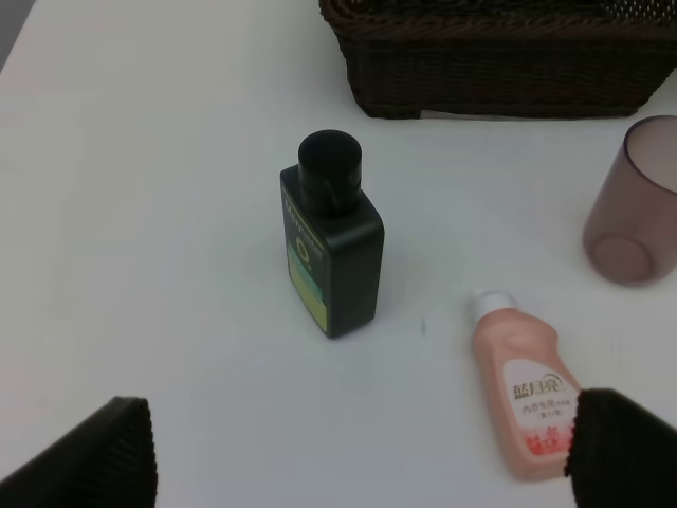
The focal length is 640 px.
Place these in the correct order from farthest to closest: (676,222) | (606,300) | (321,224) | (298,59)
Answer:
(298,59), (606,300), (676,222), (321,224)

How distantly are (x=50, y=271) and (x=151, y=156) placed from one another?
0.124m

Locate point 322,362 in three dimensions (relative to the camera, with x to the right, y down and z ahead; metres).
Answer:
(-0.010, 0.071, 0.414)

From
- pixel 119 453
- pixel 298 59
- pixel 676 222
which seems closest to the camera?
pixel 119 453

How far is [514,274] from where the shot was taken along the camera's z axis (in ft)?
1.500

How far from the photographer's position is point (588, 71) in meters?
0.495

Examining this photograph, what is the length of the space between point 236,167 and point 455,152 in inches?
7.01

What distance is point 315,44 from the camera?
60.6cm

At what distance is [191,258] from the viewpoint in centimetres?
46.1

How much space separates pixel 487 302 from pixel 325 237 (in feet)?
0.442

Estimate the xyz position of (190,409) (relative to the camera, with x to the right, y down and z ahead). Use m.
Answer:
(-0.089, 0.096, 0.394)

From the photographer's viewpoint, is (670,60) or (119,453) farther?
(670,60)

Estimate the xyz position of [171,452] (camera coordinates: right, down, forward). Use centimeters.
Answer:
(-9.7, 11.7, 37.9)

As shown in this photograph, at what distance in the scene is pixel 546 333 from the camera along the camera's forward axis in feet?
1.290

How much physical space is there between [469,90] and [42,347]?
14.40 inches

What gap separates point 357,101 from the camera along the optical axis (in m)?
0.549

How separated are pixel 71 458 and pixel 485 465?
0.328 m

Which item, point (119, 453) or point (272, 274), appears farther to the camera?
point (272, 274)

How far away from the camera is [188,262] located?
0.458 metres

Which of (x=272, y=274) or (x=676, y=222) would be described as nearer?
(x=676, y=222)

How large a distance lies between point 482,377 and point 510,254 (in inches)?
4.03

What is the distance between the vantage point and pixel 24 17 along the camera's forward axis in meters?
0.630

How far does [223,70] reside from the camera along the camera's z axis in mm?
582
